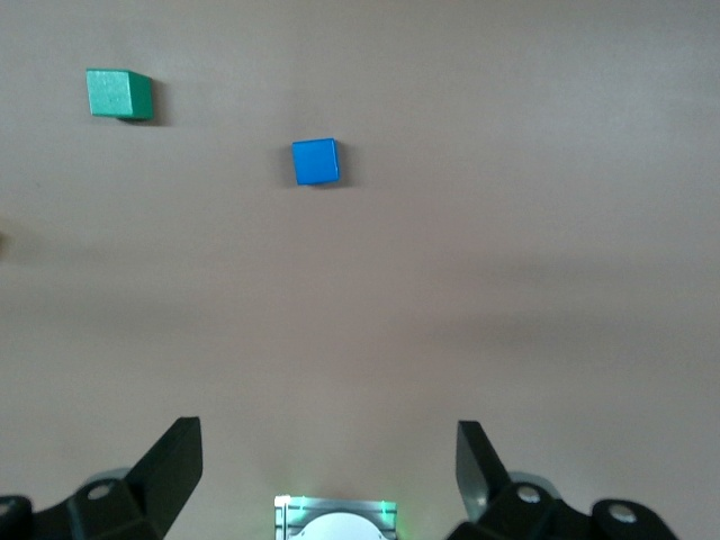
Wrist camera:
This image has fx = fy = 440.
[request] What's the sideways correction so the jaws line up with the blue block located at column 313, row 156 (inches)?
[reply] 1.7 in to the left
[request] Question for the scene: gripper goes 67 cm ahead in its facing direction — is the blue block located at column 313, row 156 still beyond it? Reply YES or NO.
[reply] NO
